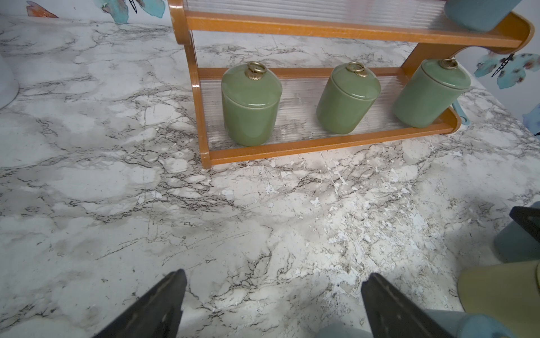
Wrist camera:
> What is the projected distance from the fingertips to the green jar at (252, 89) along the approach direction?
roughly 16.9 centimeters
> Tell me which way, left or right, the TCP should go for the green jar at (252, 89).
left
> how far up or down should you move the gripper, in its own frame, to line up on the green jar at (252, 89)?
up by 6.9 centimeters
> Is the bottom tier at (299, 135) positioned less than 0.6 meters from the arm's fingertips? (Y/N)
Y
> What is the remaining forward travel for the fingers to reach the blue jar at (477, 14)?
roughly 25.6 centimeters
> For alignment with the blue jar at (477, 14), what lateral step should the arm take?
right by 27.6 centimeters
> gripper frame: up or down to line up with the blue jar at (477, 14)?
up
